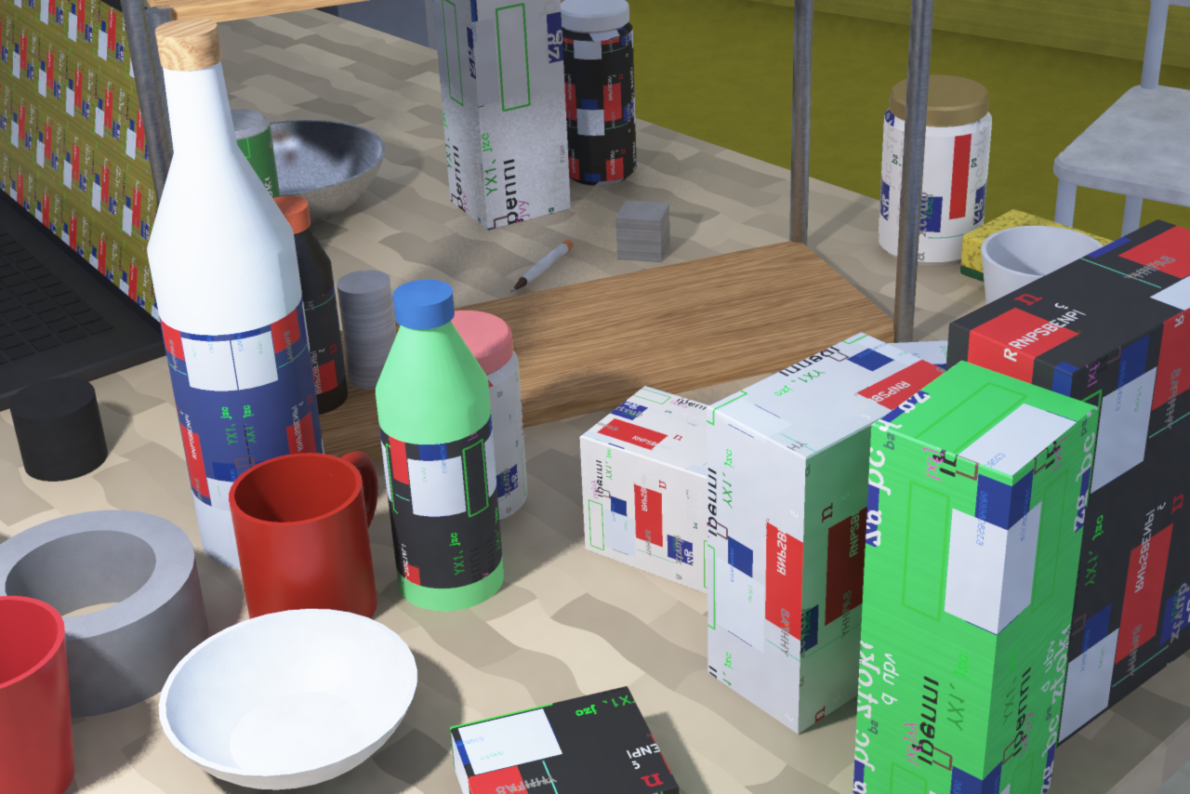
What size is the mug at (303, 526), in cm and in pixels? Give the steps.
Actual size ≈ 8.7 cm
Edge pixels: (303, 453), (303, 608)
Apparent size = 608 − 453 = 155 px
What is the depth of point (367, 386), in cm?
110.8
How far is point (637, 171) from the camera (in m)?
1.435
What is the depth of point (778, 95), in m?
4.246
